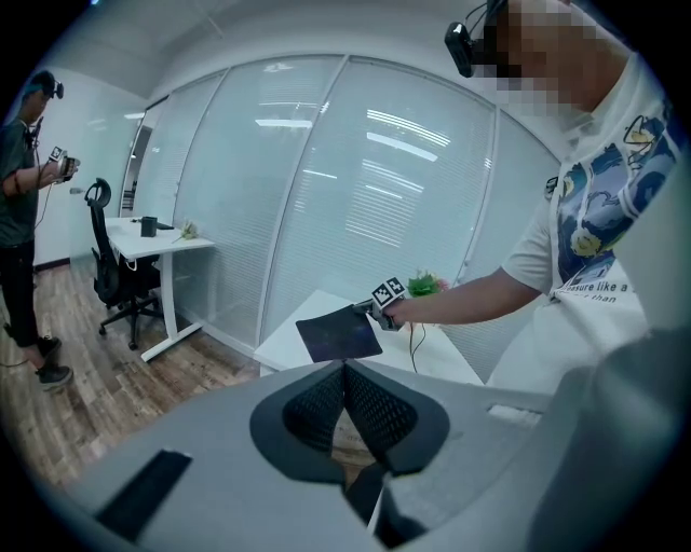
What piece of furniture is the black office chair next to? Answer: A white desk
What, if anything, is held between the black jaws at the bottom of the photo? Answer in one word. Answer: Nothing
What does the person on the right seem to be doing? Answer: Handling a dark, flat item
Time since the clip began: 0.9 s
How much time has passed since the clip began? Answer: 0.9 seconds have passed since the clip began.
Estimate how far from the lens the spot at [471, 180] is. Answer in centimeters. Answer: 77.7
